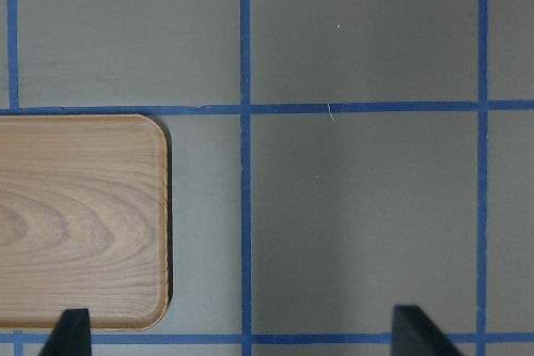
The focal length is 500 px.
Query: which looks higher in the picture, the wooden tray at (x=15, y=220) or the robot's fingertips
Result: The wooden tray at (x=15, y=220).
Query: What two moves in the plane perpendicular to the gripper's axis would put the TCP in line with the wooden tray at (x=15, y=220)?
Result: 20.9 centimeters left and 6.7 centimeters down.
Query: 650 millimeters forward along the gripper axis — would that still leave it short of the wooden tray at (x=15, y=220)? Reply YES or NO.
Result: NO.
